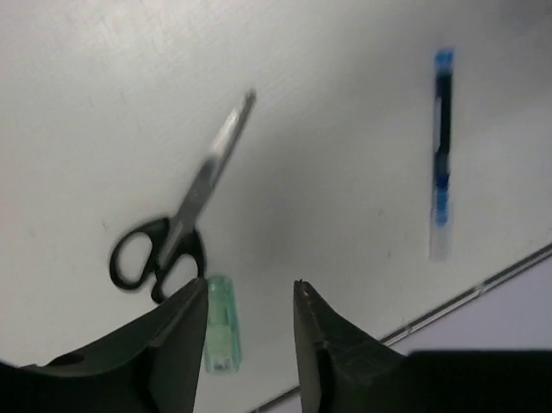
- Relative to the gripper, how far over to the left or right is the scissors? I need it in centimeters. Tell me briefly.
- Probably 5.6 centimetres to the left.
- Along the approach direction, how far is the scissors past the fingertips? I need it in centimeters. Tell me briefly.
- 9.0 centimetres in the pointing direction.
